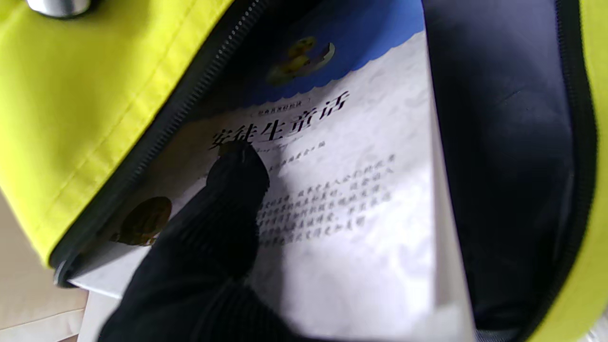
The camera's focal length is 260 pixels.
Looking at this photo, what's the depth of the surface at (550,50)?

~5.3 inches

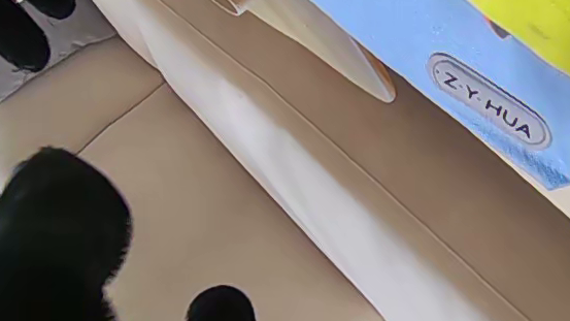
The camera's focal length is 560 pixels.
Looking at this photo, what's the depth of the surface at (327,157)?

~22.5 inches

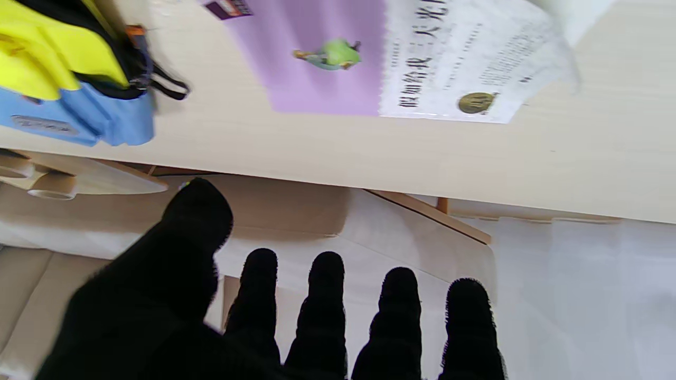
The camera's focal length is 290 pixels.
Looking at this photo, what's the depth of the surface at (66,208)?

~23.9 inches

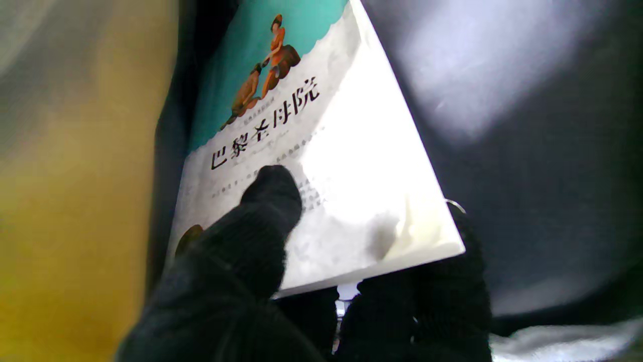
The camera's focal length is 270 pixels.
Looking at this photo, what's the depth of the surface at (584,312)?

~4.1 inches

